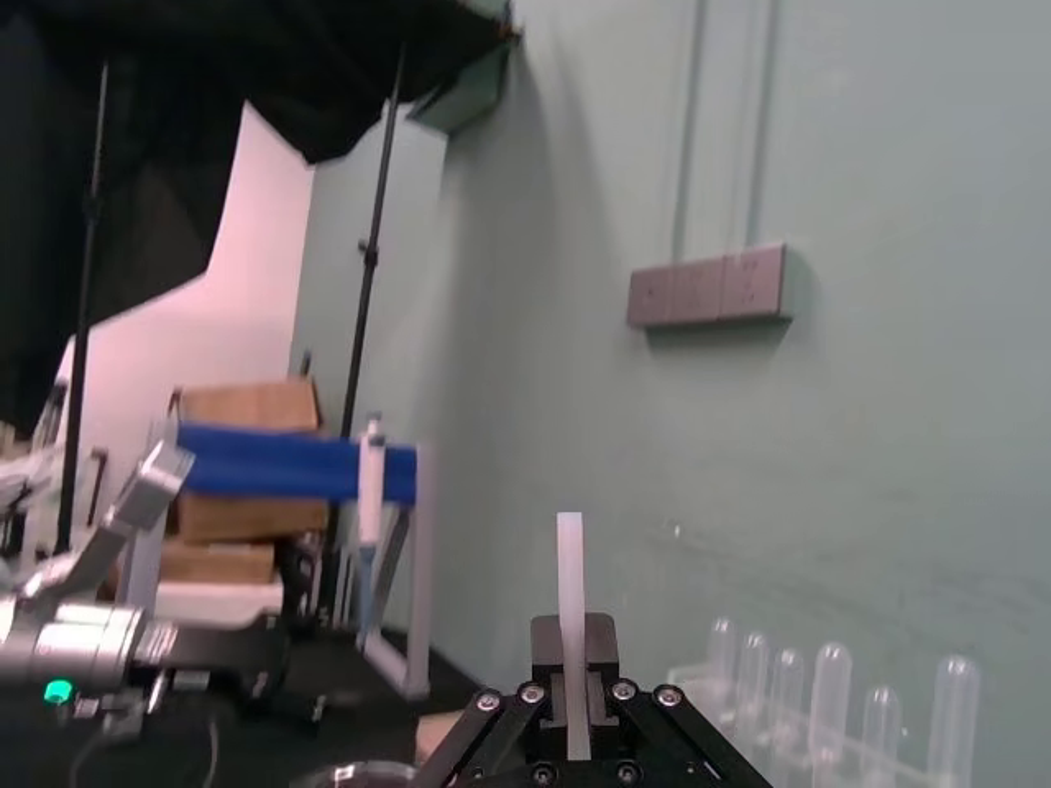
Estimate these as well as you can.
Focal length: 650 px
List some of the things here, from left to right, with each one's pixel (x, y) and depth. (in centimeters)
cardboard box: [181, 562], 166.8 cm
black fabric sheet: [183, 73], 118.8 cm
cardboard box: [291, 406], 182.0 cm
white pipette: [371, 468], 70.2 cm
cardboard box: [431, 729], 53.5 cm
clear plastic test tube: [723, 634], 34.9 cm
clear plastic test tube: [754, 654], 33.0 cm
wall power outlet: [754, 284], 80.2 cm
clear plastic test tube: [787, 693], 31.2 cm
clear test tube rack: [790, 719], 31.3 cm
clear plastic test tube: [830, 698], 28.8 cm
clear plastic test tube: [882, 714], 26.9 cm
clear plastic test tube: [958, 678], 25.6 cm

